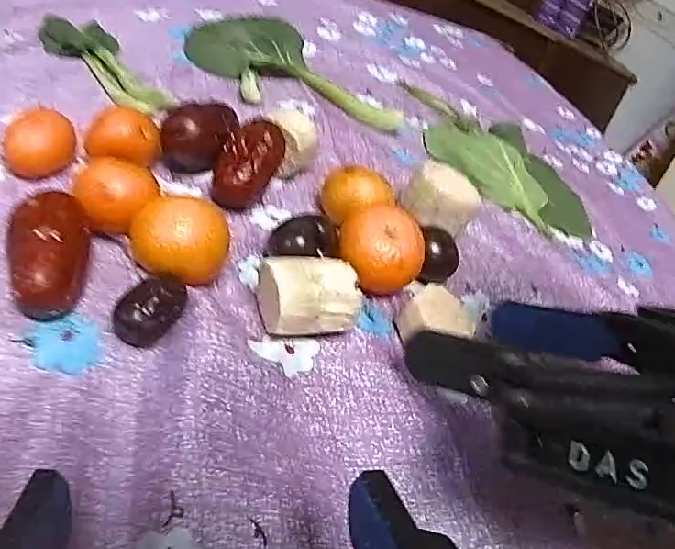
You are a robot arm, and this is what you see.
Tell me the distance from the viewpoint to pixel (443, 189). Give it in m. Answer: 0.270
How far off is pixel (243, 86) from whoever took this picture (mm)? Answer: 335
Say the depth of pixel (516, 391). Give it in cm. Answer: 13.6
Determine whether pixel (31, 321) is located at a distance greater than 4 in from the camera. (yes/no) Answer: Yes
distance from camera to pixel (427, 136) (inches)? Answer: 15.2
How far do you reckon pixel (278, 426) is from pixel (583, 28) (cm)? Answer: 172.0
